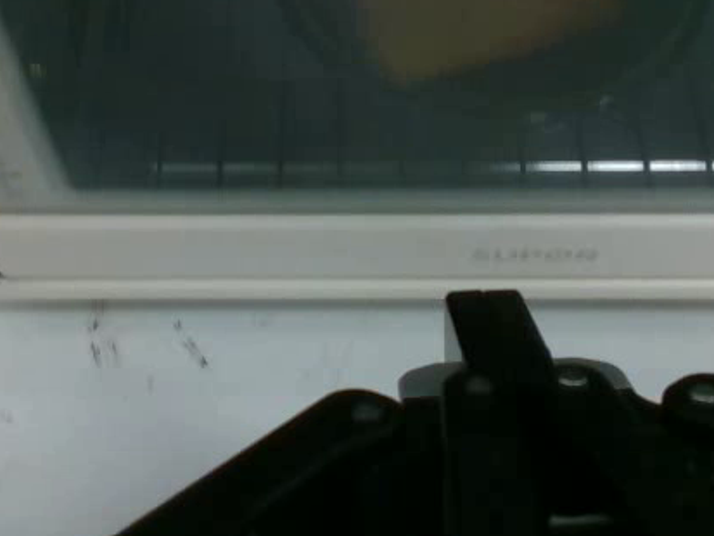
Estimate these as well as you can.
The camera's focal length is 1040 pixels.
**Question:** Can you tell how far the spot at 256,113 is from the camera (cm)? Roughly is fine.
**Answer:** 34 cm.

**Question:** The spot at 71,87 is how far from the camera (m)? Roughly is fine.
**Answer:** 0.32 m.

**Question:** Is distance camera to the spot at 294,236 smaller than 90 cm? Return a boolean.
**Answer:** True

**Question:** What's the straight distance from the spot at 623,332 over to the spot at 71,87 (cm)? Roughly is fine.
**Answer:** 22 cm.

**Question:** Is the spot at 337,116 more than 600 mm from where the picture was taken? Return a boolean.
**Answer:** False

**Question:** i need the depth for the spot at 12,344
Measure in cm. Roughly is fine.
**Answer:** 40 cm.

